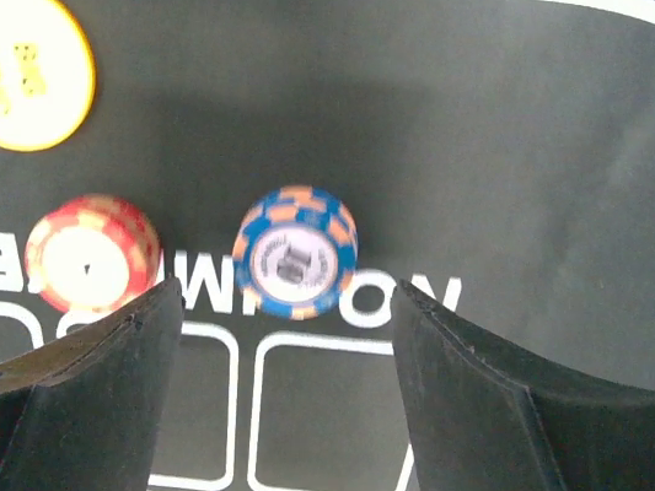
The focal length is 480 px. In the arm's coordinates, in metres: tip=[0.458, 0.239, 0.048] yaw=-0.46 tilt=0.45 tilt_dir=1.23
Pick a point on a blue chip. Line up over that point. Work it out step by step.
Blue chip: at (296, 251)
Where the gripper would land: (286, 277)
Offset right in the image ≈ 0.004 m
Offset up in the image ≈ 0.010 m
Image right, in the arm's axes = (cos(yaw), sin(yaw)) = (cos(-0.46), sin(-0.46)) = (0.896, -0.444)
Image up, in the arm's axes = (-sin(yaw), cos(yaw)) = (0.444, 0.896)
Move = offset right × image right + offset up × image up = 0.004 × (0.896, -0.444) + 0.010 × (0.444, 0.896) = (0.008, 0.007) m
New position = tip + move = (0.458, 0.239) + (0.008, 0.007) = (0.466, 0.246) m
Length of the move = √(0.008² + 0.007²) = 0.011 m
Lined up already (within 0.02 m)? 0.011 < 0.02, so yes
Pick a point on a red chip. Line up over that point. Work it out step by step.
Red chip: at (91, 252)
Where the gripper would land: (286, 277)
Offset right in the image ≈ -0.061 m
Offset up in the image ≈ 0.010 m
Image right, in the arm's axes = (cos(yaw), sin(yaw)) = (cos(-0.46), sin(-0.46)) = (0.896, -0.444)
Image up, in the arm's axes = (-sin(yaw), cos(yaw)) = (0.444, 0.896)
Move = offset right × image right + offset up × image up = -0.061 × (0.896, -0.444) + 0.010 × (0.444, 0.896) = (-0.050, 0.036) m
New position = tip + move = (0.458, 0.239) + (-0.050, 0.036) = (0.408, 0.275) m
Length of the move = √((-0.050)² + 0.036²) = 0.062 m
Lined up already (within 0.02 m)? 0.062 ≥ 0.02, so no
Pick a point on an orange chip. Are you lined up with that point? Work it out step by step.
Orange chip: at (7, 60)
Where the gripper would land: (286, 277)
Offset right in the image ≈ -0.081 m
Offset up in the image ≈ 0.067 m
Image right, in the arm's axes = (cos(yaw), sin(yaw)) = (cos(-0.46), sin(-0.46)) = (0.896, -0.444)
Image up, in the arm's axes = (-sin(yaw), cos(yaw)) = (0.444, 0.896)
Move = offset right × image right + offset up × image up = -0.081 × (0.896, -0.444) + 0.067 × (0.444, 0.896) = (-0.043, 0.096) m
New position = tip + move = (0.458, 0.239) + (-0.043, 0.096) = (0.415, 0.335) m
Length of the move = √((-0.043)² + 0.096²) = 0.105 m
Lined up (within 0.02 m)? 0.105 ≥ 0.02, so no
